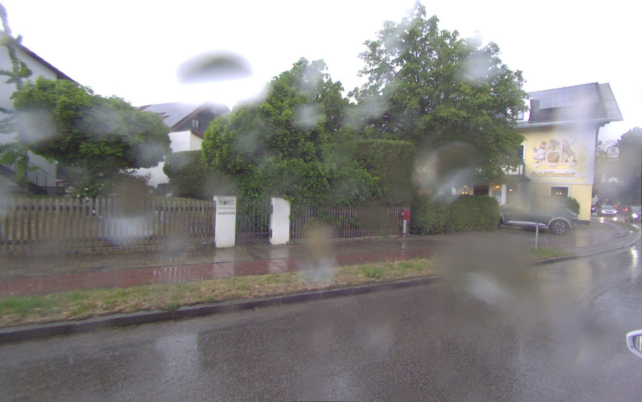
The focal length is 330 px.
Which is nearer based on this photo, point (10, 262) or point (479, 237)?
point (10, 262)

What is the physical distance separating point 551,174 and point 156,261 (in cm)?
2599

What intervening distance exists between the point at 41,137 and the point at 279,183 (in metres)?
7.28

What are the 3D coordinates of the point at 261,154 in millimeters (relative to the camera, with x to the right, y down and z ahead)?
(-1738, -1310, 9194)

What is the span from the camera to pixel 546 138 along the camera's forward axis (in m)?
23.7

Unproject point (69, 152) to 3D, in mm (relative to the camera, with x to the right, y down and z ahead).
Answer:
(-7895, -1504, 10225)

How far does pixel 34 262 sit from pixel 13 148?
15.6m

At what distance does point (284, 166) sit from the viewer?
29.9 ft

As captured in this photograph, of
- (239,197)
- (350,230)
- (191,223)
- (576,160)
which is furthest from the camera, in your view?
(576,160)

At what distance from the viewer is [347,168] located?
1065 centimetres

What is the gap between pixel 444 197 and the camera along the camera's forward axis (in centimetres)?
1364

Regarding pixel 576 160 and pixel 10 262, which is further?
pixel 576 160

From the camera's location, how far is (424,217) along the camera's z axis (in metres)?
13.0

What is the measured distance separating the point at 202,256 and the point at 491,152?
11319 mm

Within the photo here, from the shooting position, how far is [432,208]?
42.7ft

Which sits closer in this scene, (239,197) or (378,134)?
(239,197)

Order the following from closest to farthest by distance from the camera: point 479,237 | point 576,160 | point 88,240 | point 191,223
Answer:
1. point 88,240
2. point 191,223
3. point 479,237
4. point 576,160

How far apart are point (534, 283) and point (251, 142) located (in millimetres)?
23850

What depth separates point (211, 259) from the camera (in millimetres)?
8107

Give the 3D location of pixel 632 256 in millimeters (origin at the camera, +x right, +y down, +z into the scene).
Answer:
(9329, 1535, 9941)

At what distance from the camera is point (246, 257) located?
23.7 ft

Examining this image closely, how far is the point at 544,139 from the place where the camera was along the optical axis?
23765 millimetres

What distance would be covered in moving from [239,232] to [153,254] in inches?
85.9
